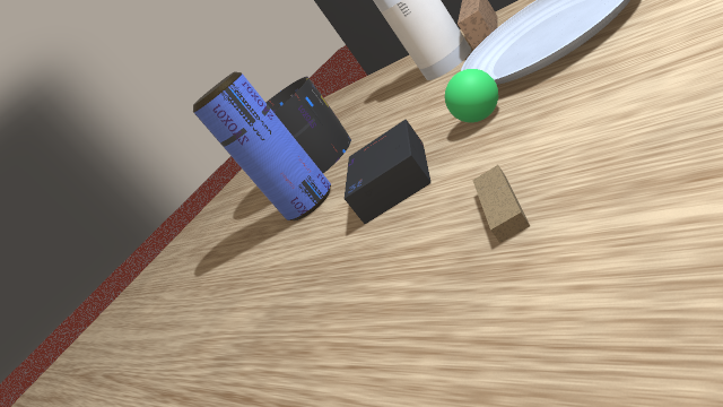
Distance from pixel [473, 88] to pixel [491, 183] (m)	0.111m
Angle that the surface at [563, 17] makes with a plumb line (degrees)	90°
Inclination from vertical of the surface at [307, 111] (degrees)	1°
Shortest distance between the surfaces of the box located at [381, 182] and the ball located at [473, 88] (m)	0.034m
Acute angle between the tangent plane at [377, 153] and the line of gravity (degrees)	90°
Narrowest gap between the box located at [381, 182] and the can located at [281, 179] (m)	0.045m
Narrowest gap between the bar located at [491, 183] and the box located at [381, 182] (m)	0.060m
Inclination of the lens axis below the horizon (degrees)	20°
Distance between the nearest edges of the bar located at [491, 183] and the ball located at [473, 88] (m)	0.088m
